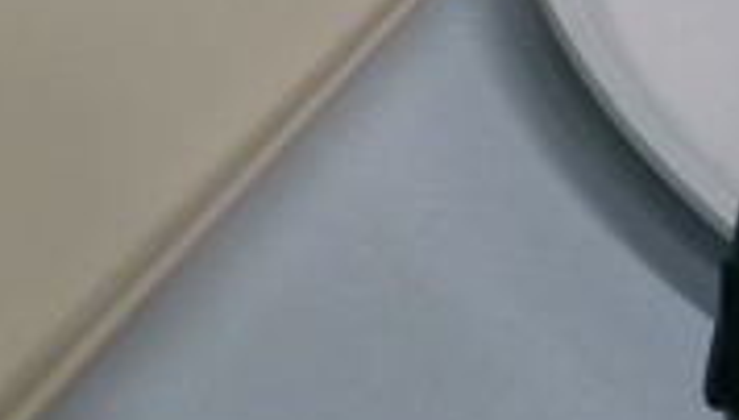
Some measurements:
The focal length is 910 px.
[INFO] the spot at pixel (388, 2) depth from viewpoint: 23 cm
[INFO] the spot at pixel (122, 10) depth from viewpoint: 19 cm
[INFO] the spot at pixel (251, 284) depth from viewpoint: 17 cm
